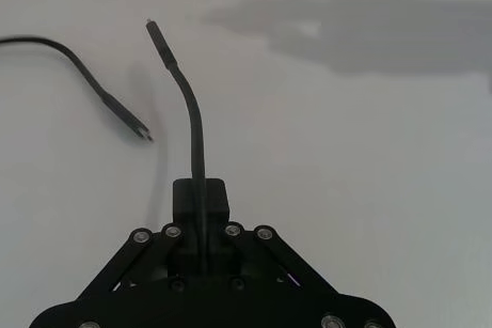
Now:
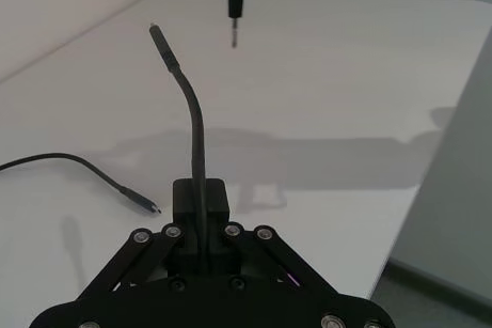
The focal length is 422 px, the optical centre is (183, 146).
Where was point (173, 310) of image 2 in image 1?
on the gripper
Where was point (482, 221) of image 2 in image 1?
out of view
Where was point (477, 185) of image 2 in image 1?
out of view
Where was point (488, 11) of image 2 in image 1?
out of view
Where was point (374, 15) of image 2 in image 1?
out of view
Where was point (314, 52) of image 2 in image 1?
out of view
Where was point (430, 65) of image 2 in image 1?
out of view
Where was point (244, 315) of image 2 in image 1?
on the gripper
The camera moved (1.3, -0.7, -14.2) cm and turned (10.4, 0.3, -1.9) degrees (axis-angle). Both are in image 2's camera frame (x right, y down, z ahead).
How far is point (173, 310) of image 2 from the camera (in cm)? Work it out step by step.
Match in image 1: it moves with the camera, so can't triangulate
Depth by eye: about 10.5 cm
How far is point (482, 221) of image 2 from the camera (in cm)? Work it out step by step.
Match in image 1: out of view, so can't triangulate
Depth by eye: about 77.8 cm
